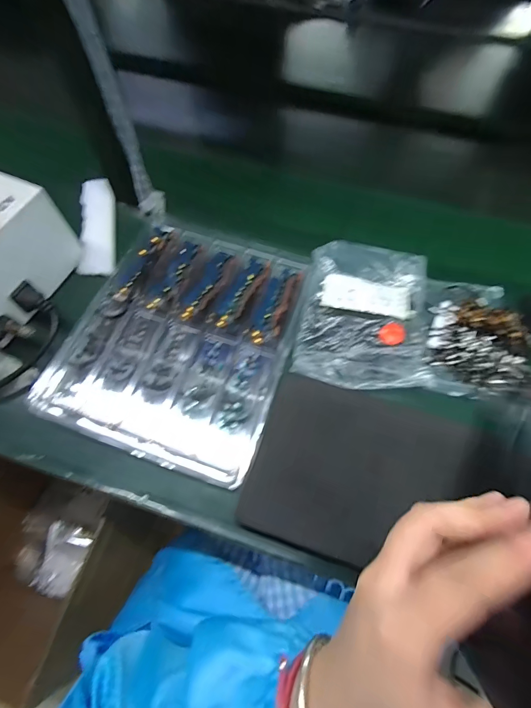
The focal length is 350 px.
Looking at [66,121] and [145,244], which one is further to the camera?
[66,121]

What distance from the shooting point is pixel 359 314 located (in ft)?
1.31

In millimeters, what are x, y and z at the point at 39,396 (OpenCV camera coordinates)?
(-226, 42, 347)

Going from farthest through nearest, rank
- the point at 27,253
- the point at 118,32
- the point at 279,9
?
the point at 118,32
the point at 279,9
the point at 27,253

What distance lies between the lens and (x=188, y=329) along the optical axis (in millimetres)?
381

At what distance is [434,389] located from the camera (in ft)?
1.21

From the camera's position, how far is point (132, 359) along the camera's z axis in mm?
364

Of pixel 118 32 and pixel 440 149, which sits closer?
pixel 440 149

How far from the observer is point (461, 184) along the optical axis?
1.02 meters

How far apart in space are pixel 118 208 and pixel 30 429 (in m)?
0.31

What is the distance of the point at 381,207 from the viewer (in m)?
1.09

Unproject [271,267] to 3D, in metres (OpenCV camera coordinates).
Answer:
(0.007, -0.105, 0.424)

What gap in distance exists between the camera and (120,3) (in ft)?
3.89

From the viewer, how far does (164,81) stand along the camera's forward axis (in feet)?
2.29

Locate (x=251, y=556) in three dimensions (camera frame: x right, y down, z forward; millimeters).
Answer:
(-18, 265, 455)

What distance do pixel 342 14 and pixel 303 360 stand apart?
0.92 meters

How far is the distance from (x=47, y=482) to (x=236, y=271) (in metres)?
0.85

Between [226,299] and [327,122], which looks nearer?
[226,299]

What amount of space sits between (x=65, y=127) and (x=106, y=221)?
42.40 inches

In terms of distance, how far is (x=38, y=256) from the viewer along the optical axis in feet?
1.29

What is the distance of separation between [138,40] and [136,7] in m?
0.10

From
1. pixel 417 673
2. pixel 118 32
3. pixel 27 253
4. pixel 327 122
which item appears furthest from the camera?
pixel 118 32

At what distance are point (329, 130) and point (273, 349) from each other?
0.86 m
